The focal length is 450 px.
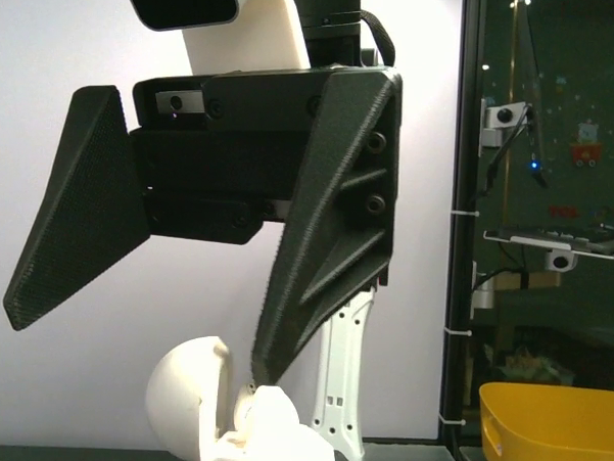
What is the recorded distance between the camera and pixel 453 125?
785 mm

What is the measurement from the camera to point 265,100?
0.517 feet

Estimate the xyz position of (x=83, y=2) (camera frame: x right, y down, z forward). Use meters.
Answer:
(-0.383, -0.390, 0.725)

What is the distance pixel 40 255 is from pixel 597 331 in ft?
10.100

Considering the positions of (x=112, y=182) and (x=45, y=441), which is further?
(x=45, y=441)

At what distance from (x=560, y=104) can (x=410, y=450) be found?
235.4 centimetres

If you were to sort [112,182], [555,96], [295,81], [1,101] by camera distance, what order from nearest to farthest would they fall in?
[295,81] → [112,182] → [1,101] → [555,96]

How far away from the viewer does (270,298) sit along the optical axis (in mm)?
113

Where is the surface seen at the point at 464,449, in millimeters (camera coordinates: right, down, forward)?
(272, 382, 794)

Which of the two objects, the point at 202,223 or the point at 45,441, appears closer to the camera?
the point at 202,223

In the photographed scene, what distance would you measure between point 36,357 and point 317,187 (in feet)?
2.729

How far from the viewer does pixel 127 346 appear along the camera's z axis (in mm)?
766

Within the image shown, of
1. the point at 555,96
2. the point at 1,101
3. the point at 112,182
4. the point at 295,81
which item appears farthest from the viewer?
the point at 555,96

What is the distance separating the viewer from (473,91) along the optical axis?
75.8 centimetres

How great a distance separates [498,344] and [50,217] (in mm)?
2843

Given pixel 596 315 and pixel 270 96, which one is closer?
pixel 270 96

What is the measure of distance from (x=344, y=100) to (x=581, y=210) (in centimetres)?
285.1

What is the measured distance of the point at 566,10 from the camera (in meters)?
2.479

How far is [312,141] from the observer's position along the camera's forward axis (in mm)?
131

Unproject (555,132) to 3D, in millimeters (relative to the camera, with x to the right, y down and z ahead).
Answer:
(1345, -534, 2527)

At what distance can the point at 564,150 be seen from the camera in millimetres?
2535

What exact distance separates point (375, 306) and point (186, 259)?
34.3 centimetres

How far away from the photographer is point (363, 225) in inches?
6.08
